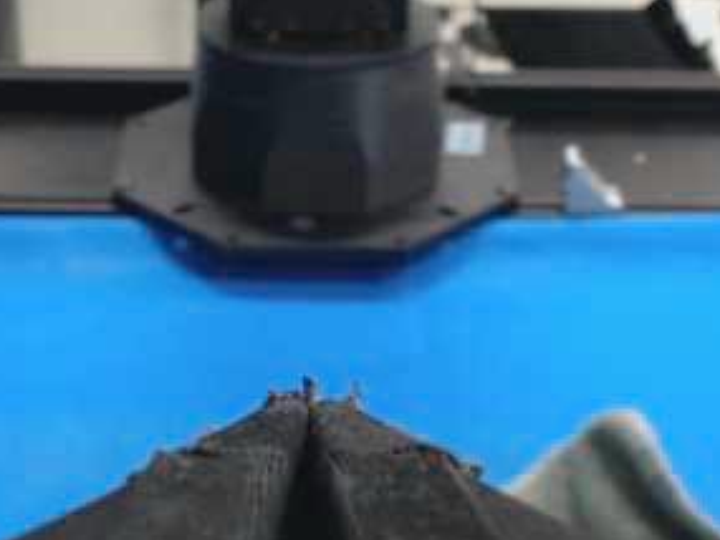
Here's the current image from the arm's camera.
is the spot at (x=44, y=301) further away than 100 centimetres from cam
Nope
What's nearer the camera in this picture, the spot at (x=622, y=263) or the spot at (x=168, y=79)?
The spot at (x=622, y=263)
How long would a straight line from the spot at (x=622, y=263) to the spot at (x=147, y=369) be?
24.9 centimetres
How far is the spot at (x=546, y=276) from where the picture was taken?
78.8 centimetres
